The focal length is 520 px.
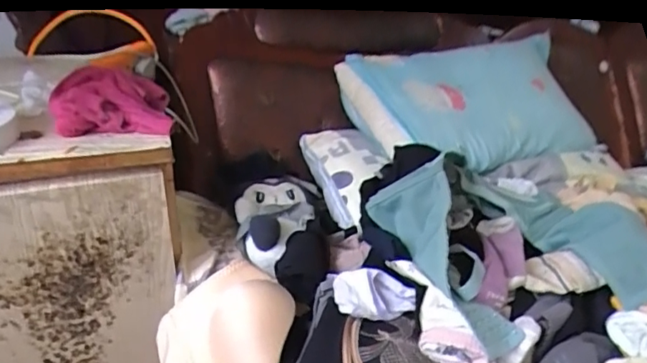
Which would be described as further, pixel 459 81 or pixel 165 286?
pixel 459 81

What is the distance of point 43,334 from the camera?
0.72m

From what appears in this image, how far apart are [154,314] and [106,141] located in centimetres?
28.3

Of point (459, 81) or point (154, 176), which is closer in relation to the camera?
point (154, 176)

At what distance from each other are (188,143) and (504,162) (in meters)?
0.55

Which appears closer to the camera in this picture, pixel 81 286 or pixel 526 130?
pixel 81 286

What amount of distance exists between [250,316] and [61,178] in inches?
11.33

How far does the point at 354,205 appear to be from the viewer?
820 millimetres

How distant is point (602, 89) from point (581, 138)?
0.36m

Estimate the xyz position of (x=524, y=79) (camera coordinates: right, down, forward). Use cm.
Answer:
(40.4, -20.5, 104.7)

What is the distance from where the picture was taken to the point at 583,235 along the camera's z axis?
0.68 m

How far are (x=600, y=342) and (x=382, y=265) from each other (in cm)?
26.4

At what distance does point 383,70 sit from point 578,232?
1.544 feet

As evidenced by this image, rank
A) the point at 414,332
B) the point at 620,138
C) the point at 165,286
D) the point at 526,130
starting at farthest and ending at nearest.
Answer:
the point at 620,138 → the point at 526,130 → the point at 165,286 → the point at 414,332

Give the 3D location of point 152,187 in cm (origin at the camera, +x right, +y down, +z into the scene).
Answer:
(-21.9, 0.8, 66.6)

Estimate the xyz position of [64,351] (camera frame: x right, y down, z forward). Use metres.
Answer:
(-0.373, 0.246, 0.749)

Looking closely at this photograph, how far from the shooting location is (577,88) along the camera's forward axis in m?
1.29

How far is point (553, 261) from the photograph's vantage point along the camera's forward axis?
65.2cm

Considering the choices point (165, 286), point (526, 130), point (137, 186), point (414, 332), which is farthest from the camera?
point (526, 130)

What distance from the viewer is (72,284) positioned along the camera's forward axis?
2.317ft

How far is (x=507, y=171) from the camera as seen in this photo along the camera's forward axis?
3.056 ft

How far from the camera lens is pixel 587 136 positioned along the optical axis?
1.04 m
